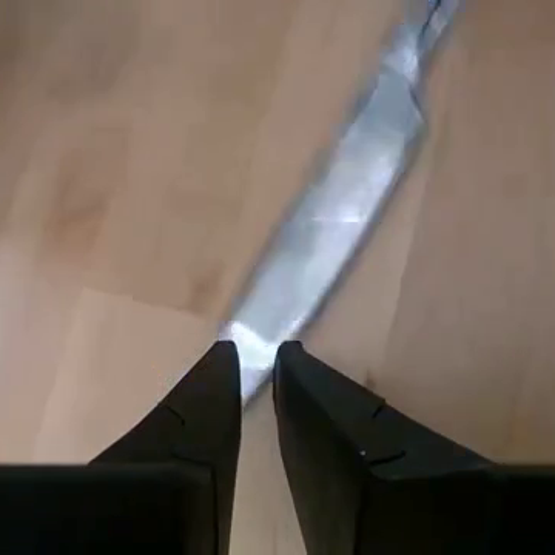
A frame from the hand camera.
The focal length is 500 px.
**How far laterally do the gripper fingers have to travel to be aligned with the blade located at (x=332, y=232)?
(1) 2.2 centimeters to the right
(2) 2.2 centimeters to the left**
1

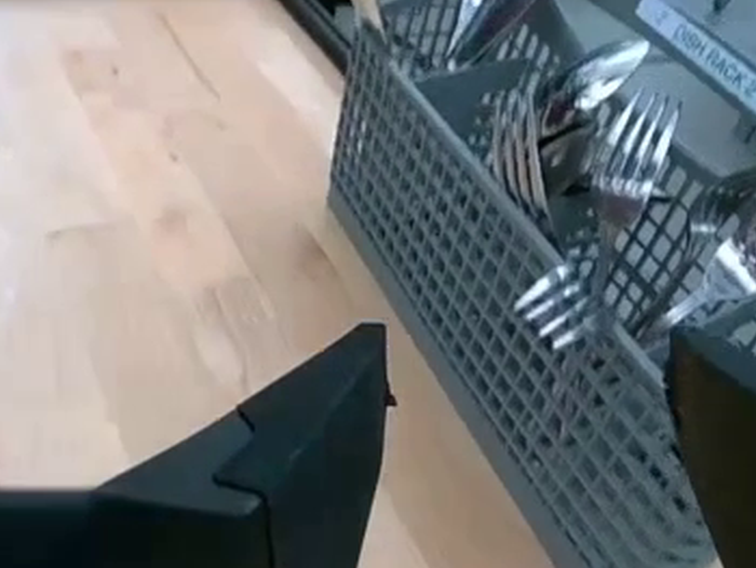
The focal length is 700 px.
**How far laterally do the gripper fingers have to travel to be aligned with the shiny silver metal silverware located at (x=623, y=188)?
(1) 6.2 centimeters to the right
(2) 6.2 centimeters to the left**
1

